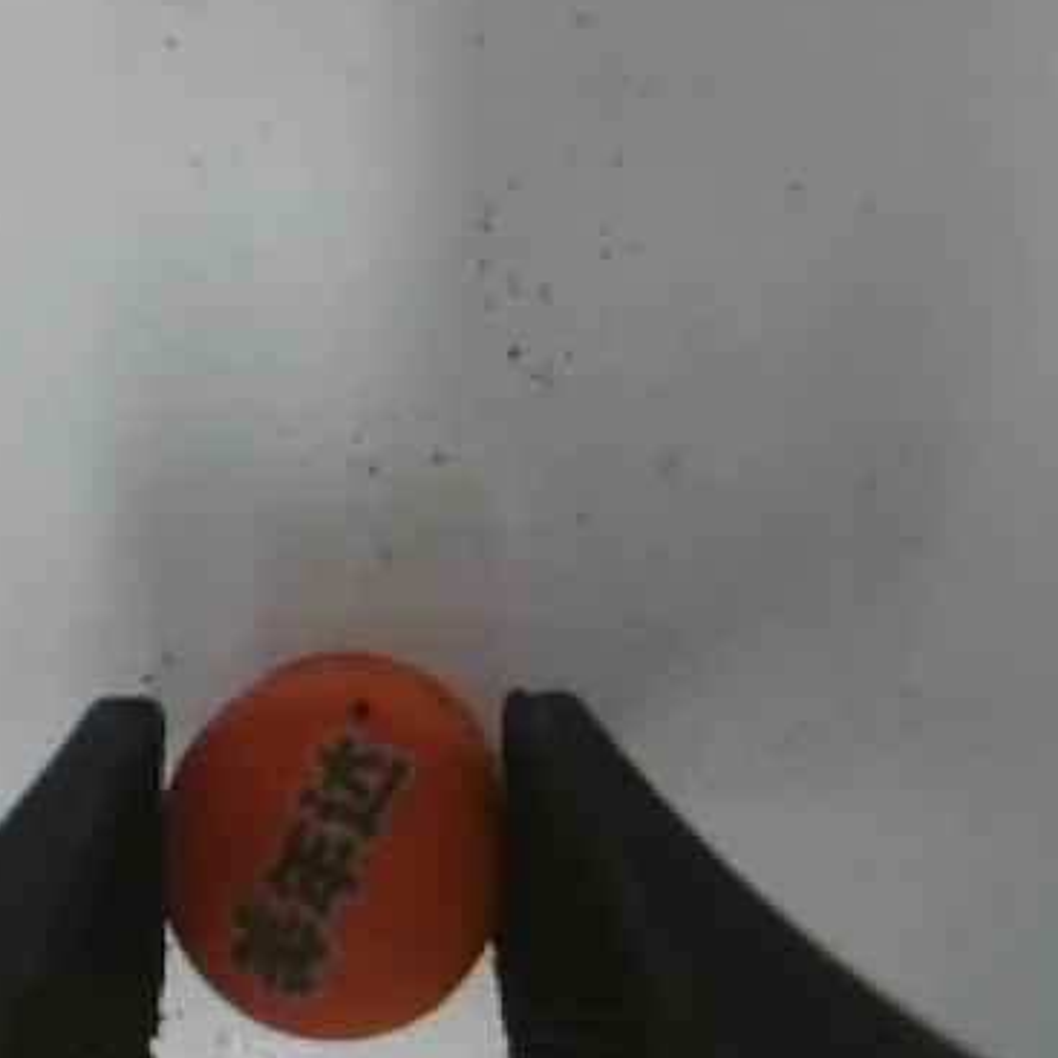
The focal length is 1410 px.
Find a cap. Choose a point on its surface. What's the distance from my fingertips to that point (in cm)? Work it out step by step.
Where the fingertips would meet: at (339, 804), depth ≈ 12.1 cm
Cap: at (332, 846), depth ≈ 11.0 cm
Ahead = object depth − fingertip depth = 11.0 − 12.1 = -1.1 cm
Right of the fingertips ≈ 0.0 cm
Down from the fingertips ≈ 0.1 cm
Distance = √(ahead² + right² + down²) = √((-1.1)² + 0.0² + 0.1²) = 1.1 cm
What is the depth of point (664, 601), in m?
0.14
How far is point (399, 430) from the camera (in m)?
0.14
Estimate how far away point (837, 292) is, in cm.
12.9
